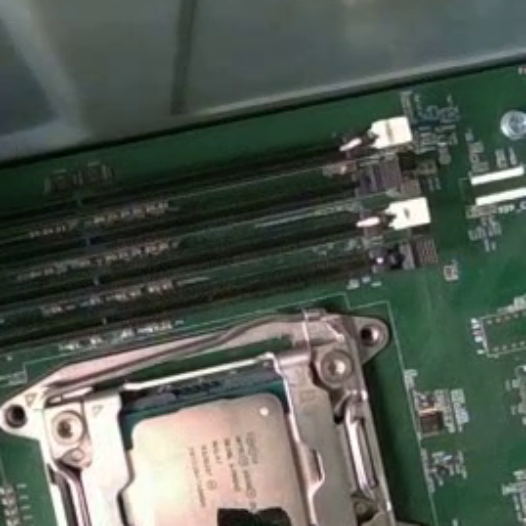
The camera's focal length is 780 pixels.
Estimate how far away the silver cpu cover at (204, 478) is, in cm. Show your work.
Physical size ≈ 8.2 cm
Edge pixels: (56, 512), (375, 441)
Apparent size = √((375 - 56)² + (512 - 441)²) = 327 px
Depth = focal length · physical size / apparent size = 780 · 8.2 / 327 = 19.6 cm
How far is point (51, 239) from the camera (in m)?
0.200
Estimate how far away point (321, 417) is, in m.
0.195
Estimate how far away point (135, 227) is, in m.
0.200
